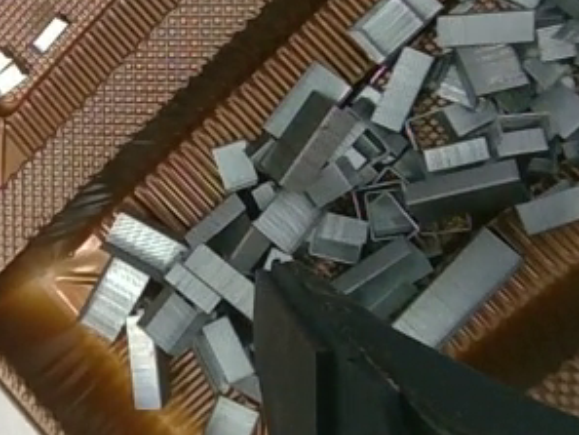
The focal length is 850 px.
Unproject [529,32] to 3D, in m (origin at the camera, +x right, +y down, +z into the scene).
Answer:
(0.055, -0.044, 0.213)

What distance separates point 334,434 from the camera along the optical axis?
103 mm

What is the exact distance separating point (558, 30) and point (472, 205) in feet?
0.150

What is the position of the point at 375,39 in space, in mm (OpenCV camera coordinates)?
(21, -45, 219)

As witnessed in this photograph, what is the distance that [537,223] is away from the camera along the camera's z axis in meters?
0.212

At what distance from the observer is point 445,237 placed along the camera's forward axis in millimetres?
229

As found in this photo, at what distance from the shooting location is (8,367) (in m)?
0.202

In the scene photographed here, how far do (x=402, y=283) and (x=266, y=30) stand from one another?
2.90 inches

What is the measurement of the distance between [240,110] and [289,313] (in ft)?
0.369

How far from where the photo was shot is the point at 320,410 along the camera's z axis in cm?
10.9

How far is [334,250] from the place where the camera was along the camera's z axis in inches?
9.01

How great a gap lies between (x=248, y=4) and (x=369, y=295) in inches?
3.29

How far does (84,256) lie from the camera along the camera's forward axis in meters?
0.234

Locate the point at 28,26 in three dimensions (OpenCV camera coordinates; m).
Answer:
(-0.076, -0.056, 0.237)

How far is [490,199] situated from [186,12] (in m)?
0.088

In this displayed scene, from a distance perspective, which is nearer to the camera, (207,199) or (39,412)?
(39,412)

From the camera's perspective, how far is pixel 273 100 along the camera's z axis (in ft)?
0.746

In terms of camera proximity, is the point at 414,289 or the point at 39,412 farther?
the point at 414,289

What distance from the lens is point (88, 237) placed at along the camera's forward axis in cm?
23.2

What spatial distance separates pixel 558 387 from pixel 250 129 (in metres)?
0.095
